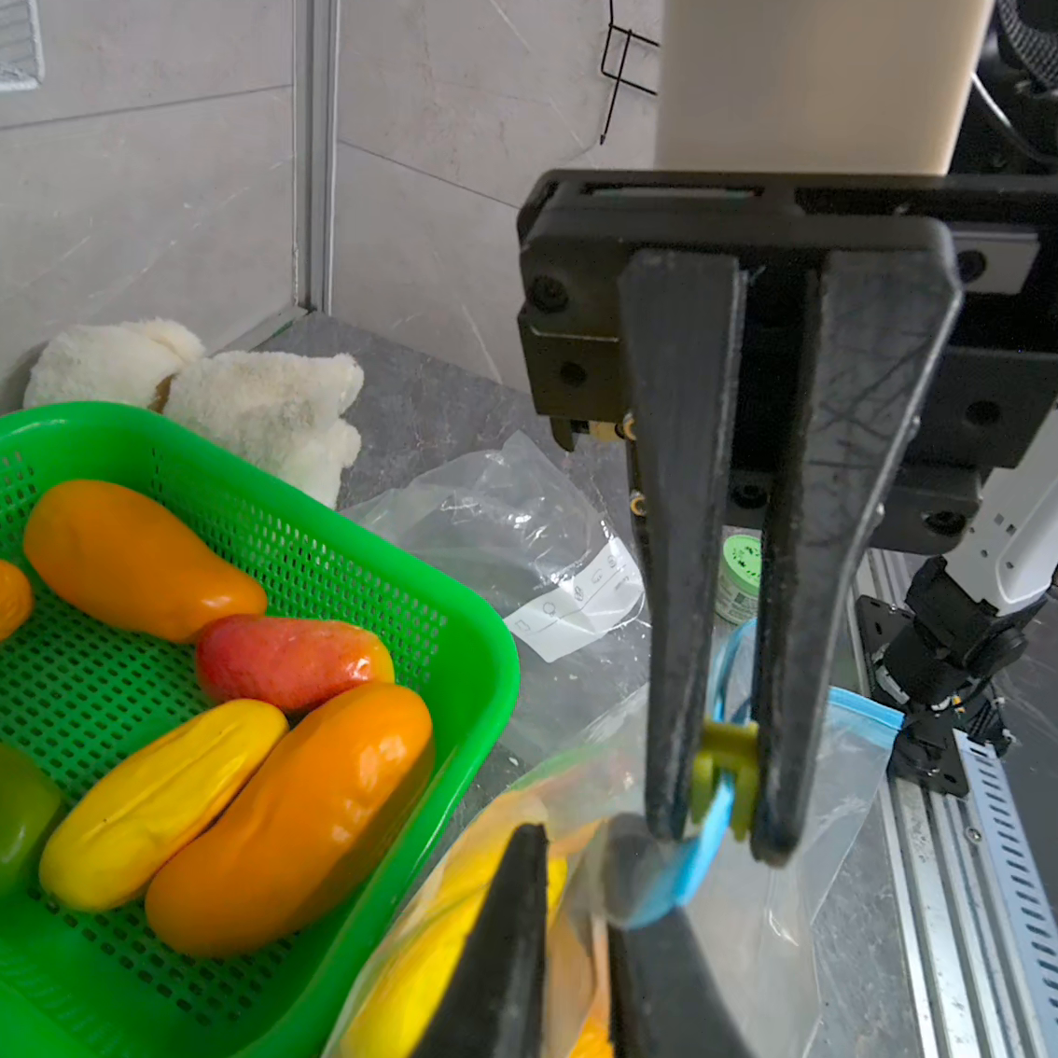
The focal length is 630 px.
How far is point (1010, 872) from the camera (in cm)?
47.6
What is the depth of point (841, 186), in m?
0.11
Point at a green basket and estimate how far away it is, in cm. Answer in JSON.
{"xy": [3, 988], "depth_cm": 22.0}
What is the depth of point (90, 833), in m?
0.29
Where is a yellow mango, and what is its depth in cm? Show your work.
Pixel: (171, 786)
Edge pixels: (123, 761), (197, 834)
Apparent span = sqrt((197 - 123)**2 + (834 - 761)**2) = 104 px
Actual span ~ 5.2 cm
Distance from the camera = focal length * actual span / apparent span = 630 * 5.2 / 104 = 31.5 cm
